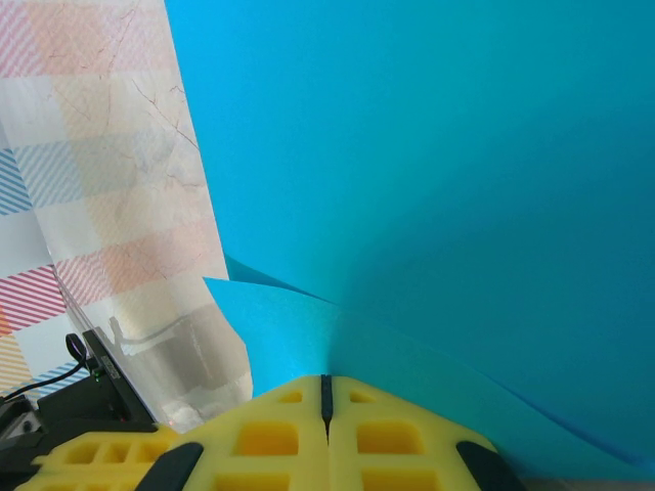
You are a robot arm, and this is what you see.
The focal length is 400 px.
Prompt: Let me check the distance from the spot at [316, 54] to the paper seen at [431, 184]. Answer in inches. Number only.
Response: 1.1

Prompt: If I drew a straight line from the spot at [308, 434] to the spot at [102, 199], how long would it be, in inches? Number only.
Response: 7.7

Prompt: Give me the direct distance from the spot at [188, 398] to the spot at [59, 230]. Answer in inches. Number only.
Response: 10.9

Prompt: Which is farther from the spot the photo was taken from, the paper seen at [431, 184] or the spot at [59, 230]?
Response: spot at [59, 230]

